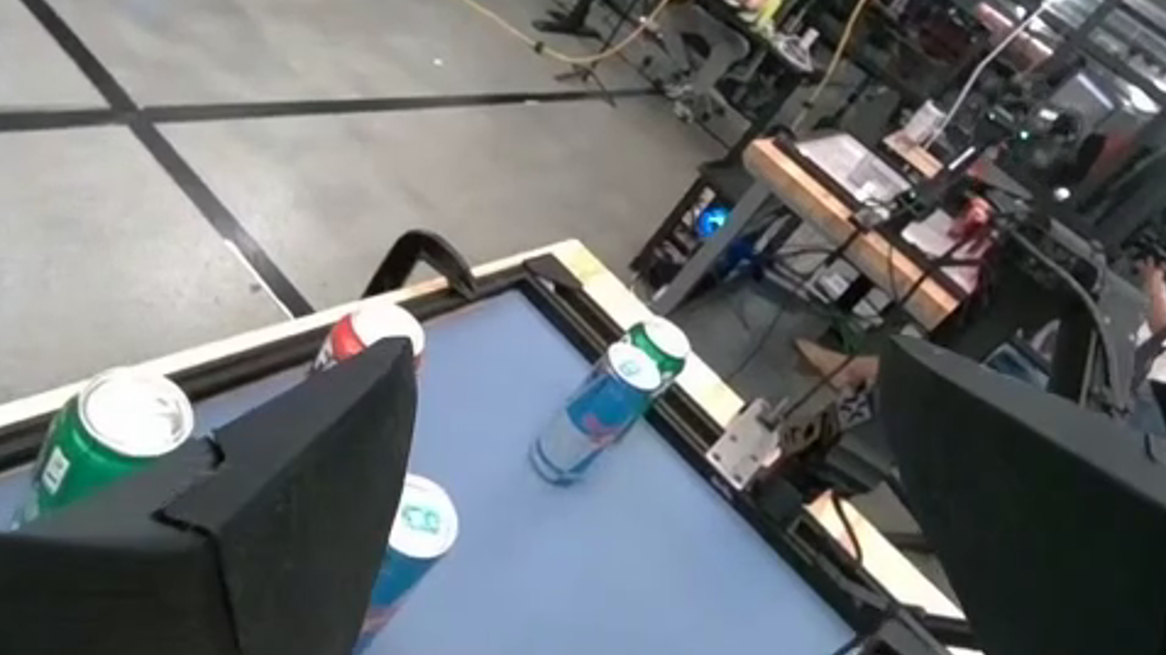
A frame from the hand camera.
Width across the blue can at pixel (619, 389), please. Around 5.1 cm, I'd say.
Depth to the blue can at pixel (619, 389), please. Roughly 65.6 cm from the viewpoint.
